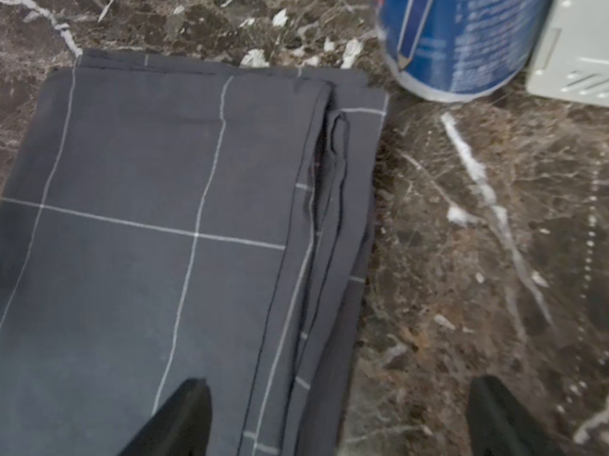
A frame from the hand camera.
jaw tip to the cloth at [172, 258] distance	4.0 inches
